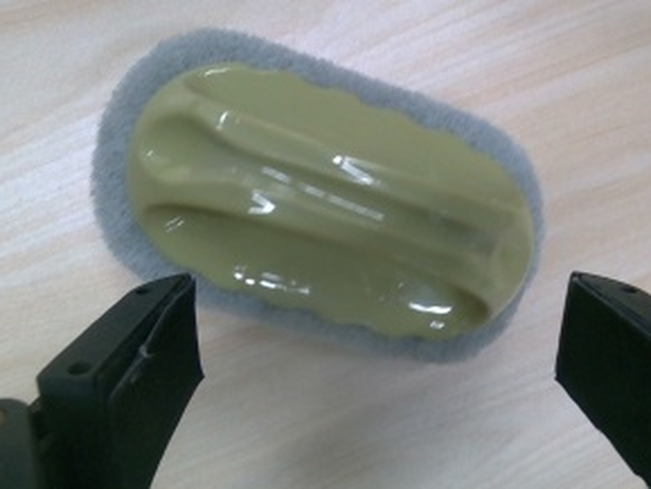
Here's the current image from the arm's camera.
- Whats the length of the scrubber seen at (x=296, y=183)
- 142mm
- i need the depth for the sponge seen at (x=206, y=48)
- 154mm
- Not the length, the width: how wide is the scrubber seen at (x=296, y=183)?
- 88mm
- how far between the sponge seen at (x=206, y=48) and the scrubber seen at (x=296, y=183)
- 60mm
